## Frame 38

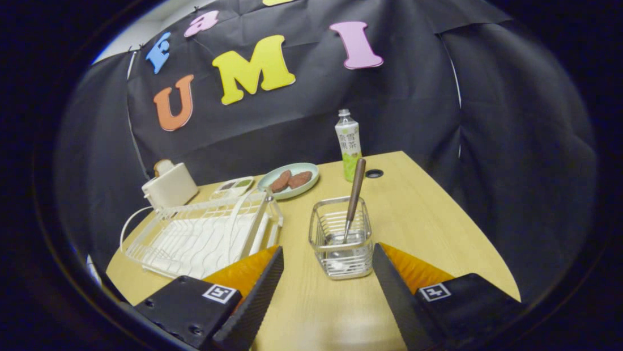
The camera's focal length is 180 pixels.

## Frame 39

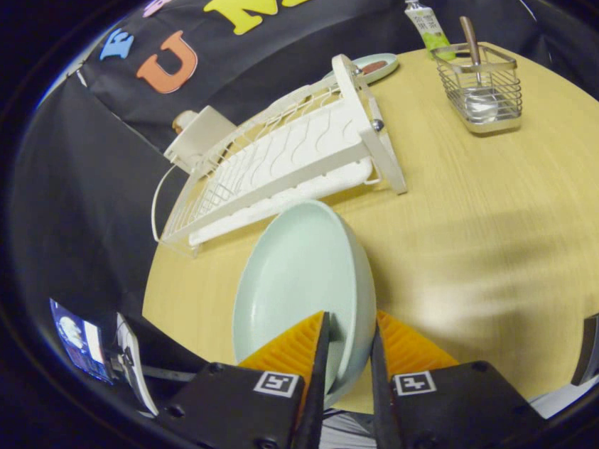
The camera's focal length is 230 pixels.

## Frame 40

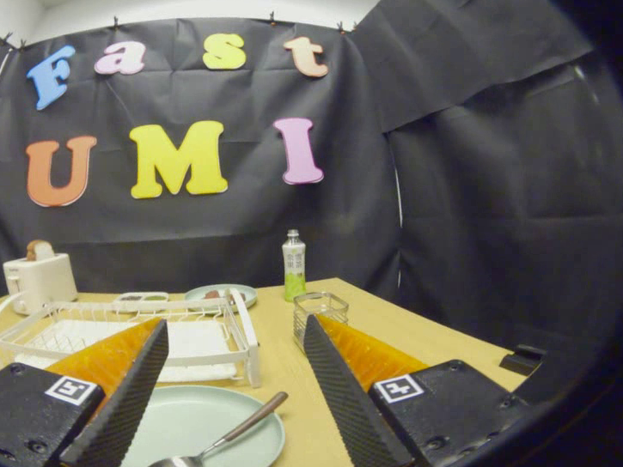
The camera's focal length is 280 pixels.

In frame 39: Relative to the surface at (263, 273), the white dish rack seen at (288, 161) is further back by 0.115 m.
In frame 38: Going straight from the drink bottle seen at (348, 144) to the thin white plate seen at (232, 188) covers 0.457 m.
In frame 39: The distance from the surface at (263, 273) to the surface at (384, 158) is 0.177 m.
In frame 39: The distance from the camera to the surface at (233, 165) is 0.497 m.
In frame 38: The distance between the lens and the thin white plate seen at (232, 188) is 0.631 m.
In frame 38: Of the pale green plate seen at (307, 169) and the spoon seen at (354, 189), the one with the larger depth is the pale green plate.
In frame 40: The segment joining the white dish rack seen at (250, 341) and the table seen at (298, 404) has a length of 0.112 m.
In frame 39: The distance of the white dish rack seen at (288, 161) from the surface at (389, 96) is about 0.231 m.
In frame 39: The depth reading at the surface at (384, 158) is 0.167 m.
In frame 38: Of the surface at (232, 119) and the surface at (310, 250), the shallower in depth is the surface at (310, 250).
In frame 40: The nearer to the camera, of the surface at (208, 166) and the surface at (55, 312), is the surface at (55, 312).
